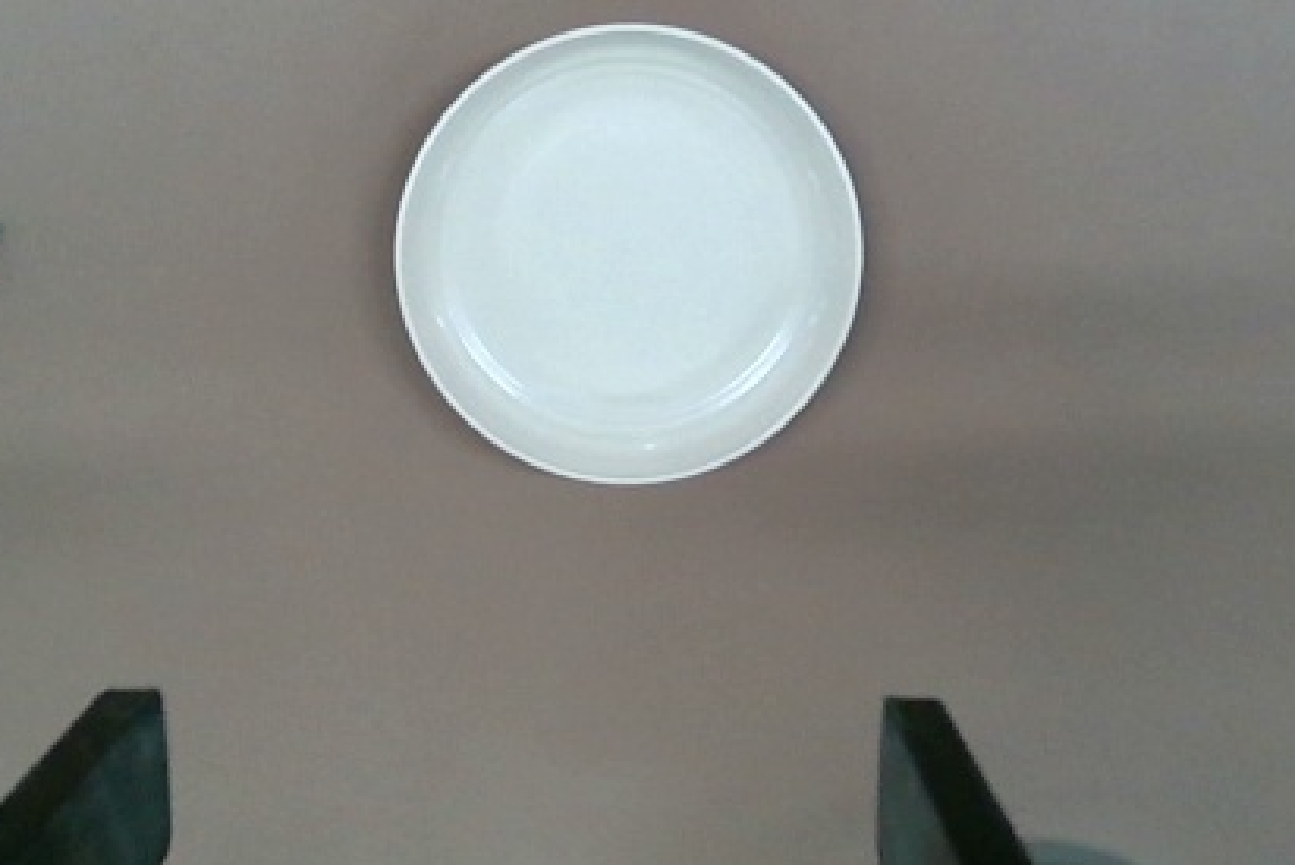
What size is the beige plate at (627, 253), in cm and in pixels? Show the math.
True size ≈ 19.9 cm
Opposite edges: (394, 256), (862, 256)
Size in pixels = 862 - 394 = 468 px
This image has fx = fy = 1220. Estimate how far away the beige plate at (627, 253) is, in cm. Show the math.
Depth = focal length · true size / size in pixels = 1220 · 19.9 / 468 = 51.9 cm
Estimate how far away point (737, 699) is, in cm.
58.5
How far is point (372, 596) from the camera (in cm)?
57.0
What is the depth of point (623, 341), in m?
0.543
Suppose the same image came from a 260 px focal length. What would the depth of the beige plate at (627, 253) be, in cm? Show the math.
Depth = focal length · true size / size in pixels = 260 · 19.9 / 468 = 11.1 cm
